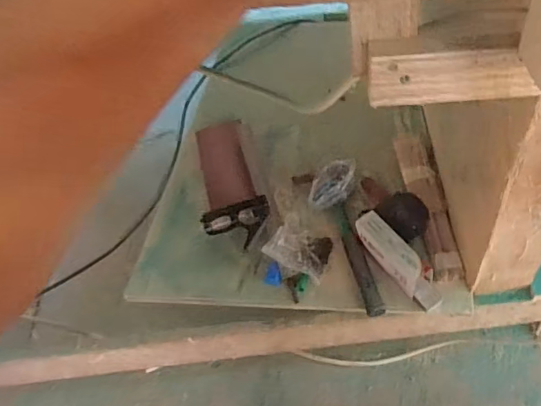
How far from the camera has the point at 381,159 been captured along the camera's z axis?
0.80 meters

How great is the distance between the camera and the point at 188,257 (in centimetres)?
82.1

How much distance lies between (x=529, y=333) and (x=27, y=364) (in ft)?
2.46

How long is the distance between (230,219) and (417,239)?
284 mm

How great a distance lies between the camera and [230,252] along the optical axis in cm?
82.9

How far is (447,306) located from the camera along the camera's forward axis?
26.24 inches

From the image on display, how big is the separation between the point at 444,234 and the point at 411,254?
0.09 meters

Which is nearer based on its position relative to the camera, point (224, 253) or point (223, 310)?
point (223, 310)

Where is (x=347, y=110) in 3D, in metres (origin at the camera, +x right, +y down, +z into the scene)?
(0.138, -0.162, 0.885)

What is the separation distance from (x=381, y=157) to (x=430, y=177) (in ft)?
0.28

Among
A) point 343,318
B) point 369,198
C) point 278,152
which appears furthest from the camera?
point 278,152

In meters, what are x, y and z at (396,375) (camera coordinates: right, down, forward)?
(0.210, 0.287, 0.814)

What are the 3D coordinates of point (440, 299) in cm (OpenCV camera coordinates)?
(23.6, 13.4, 67.0)

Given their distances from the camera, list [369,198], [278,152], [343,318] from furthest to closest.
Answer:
[278,152], [369,198], [343,318]

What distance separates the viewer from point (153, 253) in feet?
2.68

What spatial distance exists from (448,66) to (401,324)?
479 mm

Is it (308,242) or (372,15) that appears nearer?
(372,15)

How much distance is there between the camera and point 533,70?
0.948 ft

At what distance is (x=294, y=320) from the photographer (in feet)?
2.37

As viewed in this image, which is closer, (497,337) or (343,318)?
(343,318)

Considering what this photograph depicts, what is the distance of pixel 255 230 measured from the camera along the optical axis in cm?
79.1

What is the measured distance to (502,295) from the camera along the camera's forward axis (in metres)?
0.67
